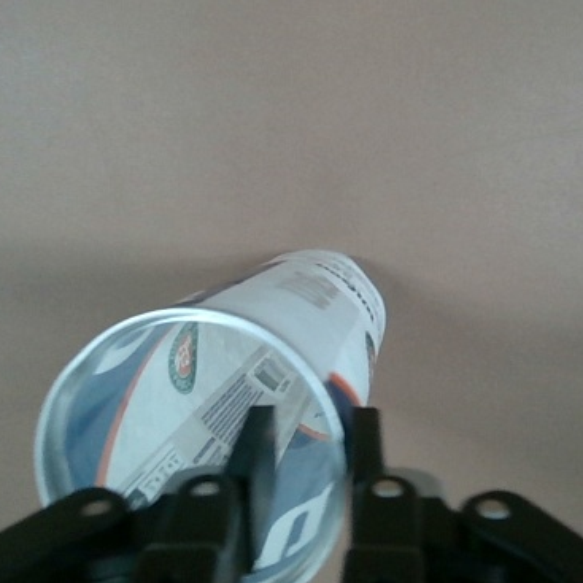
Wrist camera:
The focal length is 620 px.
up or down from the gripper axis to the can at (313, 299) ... Up.
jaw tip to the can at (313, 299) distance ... 5.4cm.
